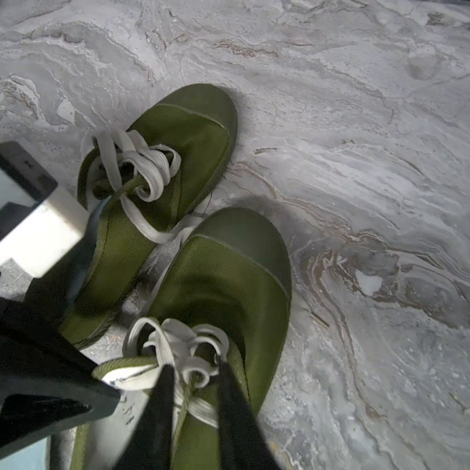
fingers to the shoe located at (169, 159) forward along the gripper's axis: 13.9 centimeters
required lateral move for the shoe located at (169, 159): left
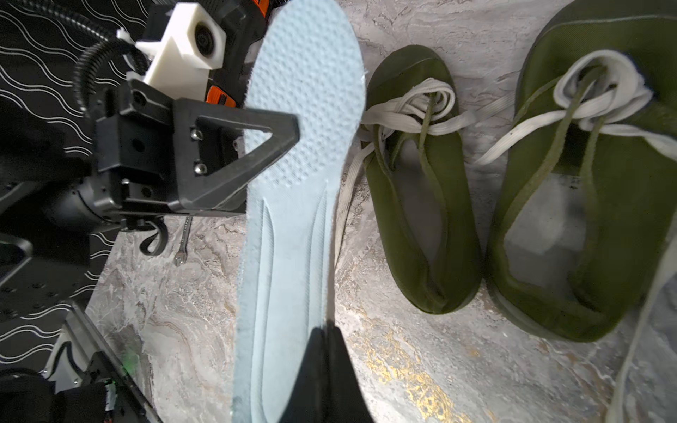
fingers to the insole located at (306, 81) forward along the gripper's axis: 9.3 centimeters
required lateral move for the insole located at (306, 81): left
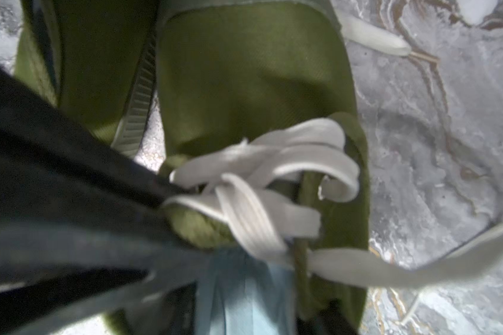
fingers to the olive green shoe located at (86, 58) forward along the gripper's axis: 4.7 centimeters
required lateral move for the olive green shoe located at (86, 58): left
